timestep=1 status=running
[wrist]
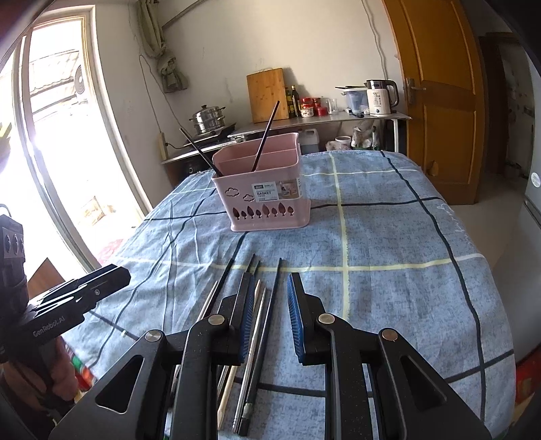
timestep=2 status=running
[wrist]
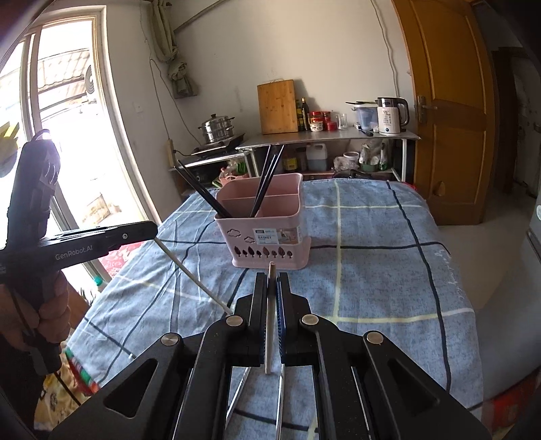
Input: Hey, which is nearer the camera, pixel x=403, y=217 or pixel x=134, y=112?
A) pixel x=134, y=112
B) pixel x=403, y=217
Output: B
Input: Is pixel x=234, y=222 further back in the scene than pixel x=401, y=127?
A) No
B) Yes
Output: A
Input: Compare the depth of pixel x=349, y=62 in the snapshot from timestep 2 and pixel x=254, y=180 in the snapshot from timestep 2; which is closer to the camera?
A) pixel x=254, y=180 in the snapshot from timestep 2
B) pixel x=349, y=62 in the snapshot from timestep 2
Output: A
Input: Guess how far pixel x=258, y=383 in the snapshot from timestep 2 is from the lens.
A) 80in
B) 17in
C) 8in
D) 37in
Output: C
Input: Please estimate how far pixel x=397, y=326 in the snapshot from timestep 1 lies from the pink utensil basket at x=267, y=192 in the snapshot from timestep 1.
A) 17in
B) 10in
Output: B
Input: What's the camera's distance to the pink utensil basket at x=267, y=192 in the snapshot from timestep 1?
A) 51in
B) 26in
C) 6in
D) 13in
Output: D
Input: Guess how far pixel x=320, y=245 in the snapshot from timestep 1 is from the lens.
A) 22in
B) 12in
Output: B
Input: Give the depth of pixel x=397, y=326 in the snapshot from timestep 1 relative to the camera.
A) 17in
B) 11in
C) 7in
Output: C
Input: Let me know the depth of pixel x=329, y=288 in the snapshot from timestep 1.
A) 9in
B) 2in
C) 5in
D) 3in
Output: A
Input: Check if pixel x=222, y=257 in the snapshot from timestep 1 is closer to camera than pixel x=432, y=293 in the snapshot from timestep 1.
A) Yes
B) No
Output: B
